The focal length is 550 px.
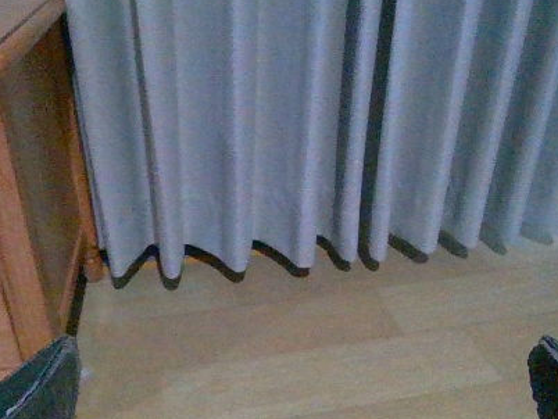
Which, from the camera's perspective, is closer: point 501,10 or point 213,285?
point 501,10

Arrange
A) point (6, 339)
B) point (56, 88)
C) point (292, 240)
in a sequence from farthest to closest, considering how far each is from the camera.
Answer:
point (292, 240), point (56, 88), point (6, 339)

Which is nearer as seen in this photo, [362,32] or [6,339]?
[6,339]

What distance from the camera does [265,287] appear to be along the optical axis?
1.08 meters

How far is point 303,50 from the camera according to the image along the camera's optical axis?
0.84 metres

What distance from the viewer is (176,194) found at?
0.92 metres

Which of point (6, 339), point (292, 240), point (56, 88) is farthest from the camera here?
point (292, 240)

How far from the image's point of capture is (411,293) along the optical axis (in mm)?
1081

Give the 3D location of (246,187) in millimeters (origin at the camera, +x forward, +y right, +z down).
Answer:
(909, -54, -35)

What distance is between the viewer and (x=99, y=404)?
812 millimetres

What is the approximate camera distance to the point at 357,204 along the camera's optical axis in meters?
0.97

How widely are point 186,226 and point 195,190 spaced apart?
74 millimetres

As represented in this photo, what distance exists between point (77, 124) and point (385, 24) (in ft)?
1.67

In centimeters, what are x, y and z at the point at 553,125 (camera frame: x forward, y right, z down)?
(102.7, 49.7, -15.2)

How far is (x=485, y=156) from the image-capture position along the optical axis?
1.00 meters

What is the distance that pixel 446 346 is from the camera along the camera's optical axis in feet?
3.13

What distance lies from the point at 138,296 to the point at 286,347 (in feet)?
1.03

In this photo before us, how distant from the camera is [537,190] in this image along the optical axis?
109.9 cm

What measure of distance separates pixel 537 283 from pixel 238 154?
26.40 inches

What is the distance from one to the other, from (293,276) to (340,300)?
0.11 metres

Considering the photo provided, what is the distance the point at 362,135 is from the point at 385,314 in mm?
339

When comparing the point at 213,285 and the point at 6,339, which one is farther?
the point at 213,285

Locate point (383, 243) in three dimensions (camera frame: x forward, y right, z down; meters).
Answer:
(1.045, 0.196, 0.065)
